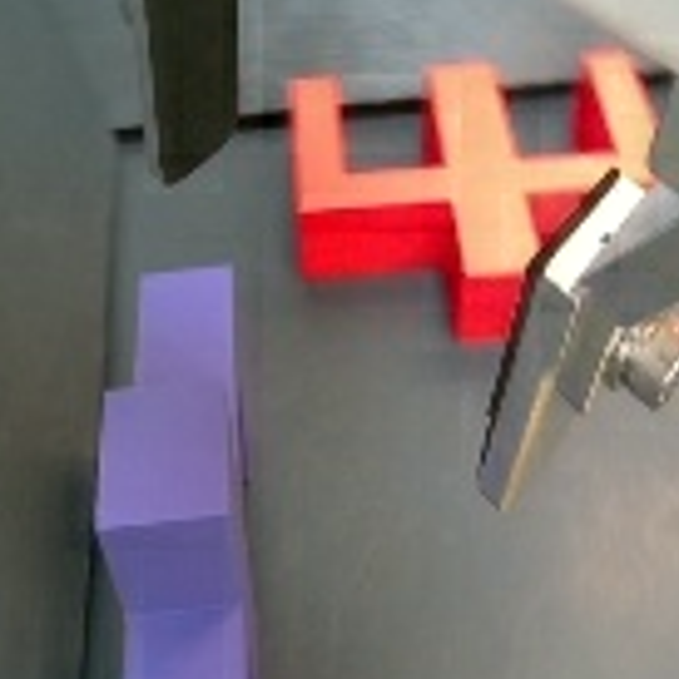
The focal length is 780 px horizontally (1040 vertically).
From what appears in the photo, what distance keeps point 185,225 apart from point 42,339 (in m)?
0.092

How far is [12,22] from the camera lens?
1.172ft

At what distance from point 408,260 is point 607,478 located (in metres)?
0.109

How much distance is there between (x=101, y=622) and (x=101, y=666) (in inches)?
0.51

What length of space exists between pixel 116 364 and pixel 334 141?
119mm

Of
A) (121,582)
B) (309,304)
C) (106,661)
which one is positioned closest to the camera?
(121,582)

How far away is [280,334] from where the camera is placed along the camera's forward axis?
33.1 cm

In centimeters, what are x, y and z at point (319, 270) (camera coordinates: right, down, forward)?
(-0.9, -2.2, 34.5)

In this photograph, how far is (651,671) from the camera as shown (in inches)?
10.15

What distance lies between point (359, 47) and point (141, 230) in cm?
12.7

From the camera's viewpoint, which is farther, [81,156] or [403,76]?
[403,76]

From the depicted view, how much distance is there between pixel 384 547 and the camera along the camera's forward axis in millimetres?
281

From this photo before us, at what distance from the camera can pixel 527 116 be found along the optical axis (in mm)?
400

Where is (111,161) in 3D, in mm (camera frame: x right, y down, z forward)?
(-110, -64, 374)

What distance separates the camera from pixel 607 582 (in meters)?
0.274

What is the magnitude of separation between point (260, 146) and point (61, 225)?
10.7 centimetres

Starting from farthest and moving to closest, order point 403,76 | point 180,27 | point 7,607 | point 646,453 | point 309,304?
point 403,76 → point 309,304 → point 646,453 → point 7,607 → point 180,27

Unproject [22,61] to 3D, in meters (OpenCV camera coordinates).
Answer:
(-0.144, -0.094, 0.351)

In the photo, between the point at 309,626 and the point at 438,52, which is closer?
the point at 309,626

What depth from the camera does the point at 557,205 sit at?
33.5 cm

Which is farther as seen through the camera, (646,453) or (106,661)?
(646,453)

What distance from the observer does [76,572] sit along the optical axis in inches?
10.30

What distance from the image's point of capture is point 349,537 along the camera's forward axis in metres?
0.283
